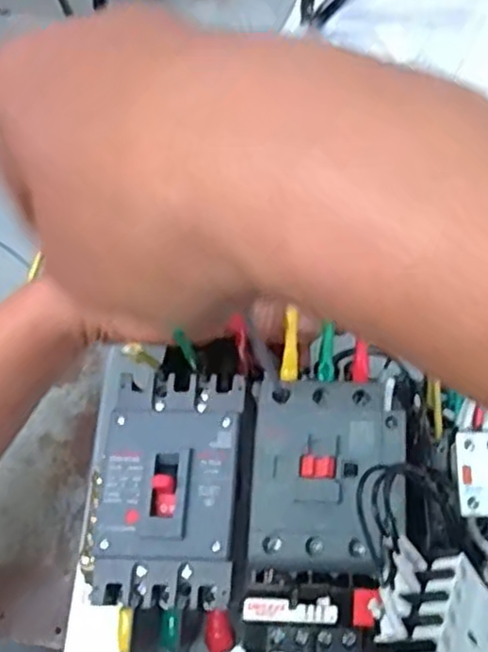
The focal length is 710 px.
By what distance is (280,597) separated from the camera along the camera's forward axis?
0.997ft

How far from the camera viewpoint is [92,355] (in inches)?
20.13

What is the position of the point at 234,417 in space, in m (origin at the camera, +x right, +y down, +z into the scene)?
(-0.005, 0.053, 0.404)

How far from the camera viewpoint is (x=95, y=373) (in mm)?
506

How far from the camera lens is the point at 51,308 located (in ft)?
1.218

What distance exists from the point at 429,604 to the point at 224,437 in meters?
0.164

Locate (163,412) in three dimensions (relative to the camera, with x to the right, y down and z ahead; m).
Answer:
(-0.045, 0.051, 0.413)

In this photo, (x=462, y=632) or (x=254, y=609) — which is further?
(x=254, y=609)

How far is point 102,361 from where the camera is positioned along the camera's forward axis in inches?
19.97

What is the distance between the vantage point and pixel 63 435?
492mm

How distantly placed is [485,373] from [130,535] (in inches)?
12.16

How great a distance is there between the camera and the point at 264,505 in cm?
33.8

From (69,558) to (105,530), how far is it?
3.62 inches

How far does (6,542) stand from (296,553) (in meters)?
0.227

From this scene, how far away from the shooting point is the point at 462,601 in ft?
0.864

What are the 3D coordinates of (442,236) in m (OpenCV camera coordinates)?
(0.031, -0.014, 0.109)

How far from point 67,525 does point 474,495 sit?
27.3cm

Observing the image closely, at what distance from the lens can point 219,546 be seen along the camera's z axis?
375 mm

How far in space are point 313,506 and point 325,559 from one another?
25mm
